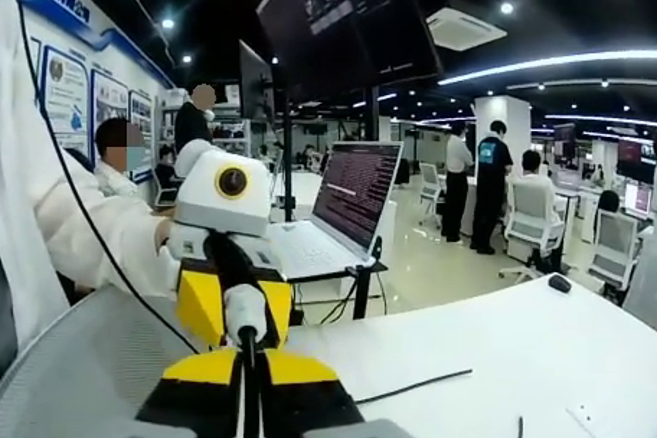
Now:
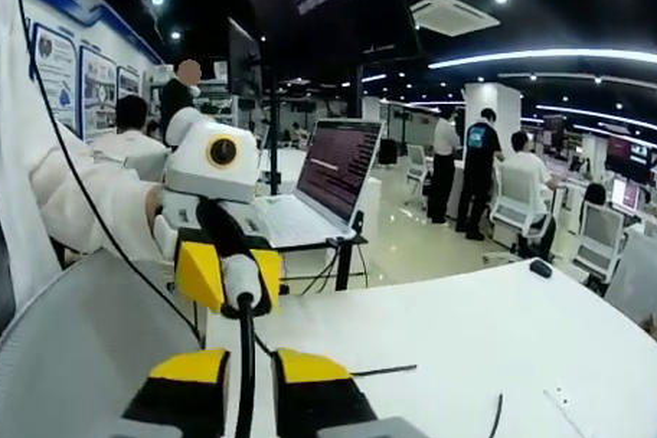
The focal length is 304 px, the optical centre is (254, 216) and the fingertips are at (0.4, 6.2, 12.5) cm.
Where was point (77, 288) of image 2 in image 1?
[85, 325]
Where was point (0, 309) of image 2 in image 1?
[2, 351]
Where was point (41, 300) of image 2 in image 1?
[48, 336]
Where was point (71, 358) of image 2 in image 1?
[80, 396]
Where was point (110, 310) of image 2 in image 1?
[121, 346]
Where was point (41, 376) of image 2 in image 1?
[48, 415]
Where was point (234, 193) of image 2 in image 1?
[244, 226]
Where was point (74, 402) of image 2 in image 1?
out of view
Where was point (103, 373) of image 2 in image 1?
[111, 409]
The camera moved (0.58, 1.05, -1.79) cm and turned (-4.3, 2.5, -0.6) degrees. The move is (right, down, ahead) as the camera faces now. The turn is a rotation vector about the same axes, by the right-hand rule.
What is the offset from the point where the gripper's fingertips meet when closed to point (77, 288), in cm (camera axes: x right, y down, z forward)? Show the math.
In image 1: (85, 325)
Lens distortion: too large to triangulate
Depth by eye ≈ 28.2 cm
Right of the camera ≈ -19.1 cm
Down from the camera ≈ 7.8 cm
Offset = (right, down, depth) − fingertips = (-19.1, 7.8, 28.2) − (0.4, 6.2, 12.5) = (-19.5, 1.6, 15.7) cm
Between the fingers? no
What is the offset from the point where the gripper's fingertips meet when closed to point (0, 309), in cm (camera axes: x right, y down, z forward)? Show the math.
In image 1: (2, 351)
Lens distortion: too large to triangulate
Depth by eye ≈ 17.8 cm
Right of the camera ≈ -21.1 cm
Down from the camera ≈ 7.7 cm
Offset = (right, down, depth) − fingertips = (-21.1, 7.7, 17.8) − (0.4, 6.2, 12.5) = (-21.5, 1.5, 5.3) cm
Between the fingers? no
